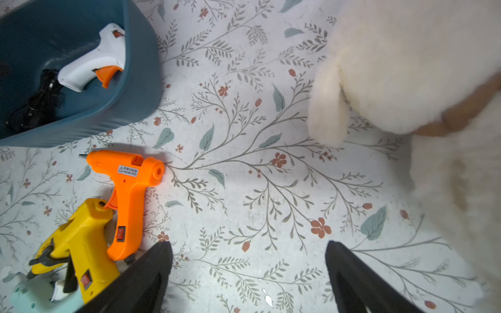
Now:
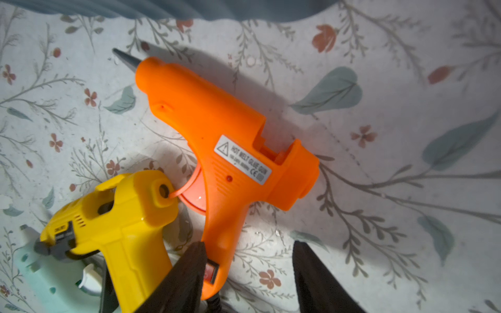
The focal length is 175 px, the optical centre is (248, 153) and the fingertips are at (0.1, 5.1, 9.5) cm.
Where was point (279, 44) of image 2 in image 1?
[143, 128]
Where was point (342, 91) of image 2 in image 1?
[167, 136]
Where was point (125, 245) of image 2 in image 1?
[79, 233]
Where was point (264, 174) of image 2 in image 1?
[136, 172]
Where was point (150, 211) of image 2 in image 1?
[93, 211]
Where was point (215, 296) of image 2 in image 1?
[130, 257]
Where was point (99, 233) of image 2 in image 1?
[66, 235]
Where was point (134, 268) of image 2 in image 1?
[83, 243]
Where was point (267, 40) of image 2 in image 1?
[139, 128]
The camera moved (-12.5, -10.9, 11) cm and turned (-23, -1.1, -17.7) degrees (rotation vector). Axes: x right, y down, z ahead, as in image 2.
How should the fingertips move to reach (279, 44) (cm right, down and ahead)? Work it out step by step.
In image 1: (143, 128)
Lens distortion: small
With the camera's turn undone = (143, 128) rotated by (23, 1.1, 17.7) degrees = (154, 10)
Disparity in x = 154 − 279 = -125 px
Pixels from centre = 154 − 248 = -94 px
Depth = (focal length × move right − pixels from centre × move ahead) / disparity = (175 × (-12.5) − (-94) × 11) / (-125) = (-2187.5 − (-1034)) / (-125) = -1153.5 / (-125) = 9.2 cm
Right of the camera ≈ 1.7 cm
Down from the camera ≈ -5.4 cm
From the fingertips = (right, down, depth) − fingertips = (1.7, -5.4, 9.2) − (0.1, 5.1, 9.5) = (1.6, -10.5, -0.3) cm
Would the fingertips close on that exact spot? no
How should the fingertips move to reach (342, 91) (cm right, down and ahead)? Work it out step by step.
In image 1: (167, 136)
Lens distortion: small
With the camera's turn undone = (167, 136) rotated by (23, 1.1, 17.7) degrees = (180, 30)
Disparity in x = 180 − 342 = -162 px
Pixels from centre = 180 − 248 = -68 px
Depth = (focal length × move right − pixels from centre × move ahead) / disparity = (175 × (-12.5) − (-68) × 11) / (-162) = (-2187.5 − (-748)) / (-162) = -1439.5 / (-162) = 8.9 cm
Right of the camera ≈ 4.8 cm
Down from the camera ≈ -2.9 cm
From the fingertips = (right, down, depth) − fingertips = (4.8, -2.9, 8.9) − (0.1, 5.1, 9.5) = (4.7, -8.0, -0.6) cm
Would the fingertips close on that exact spot? no
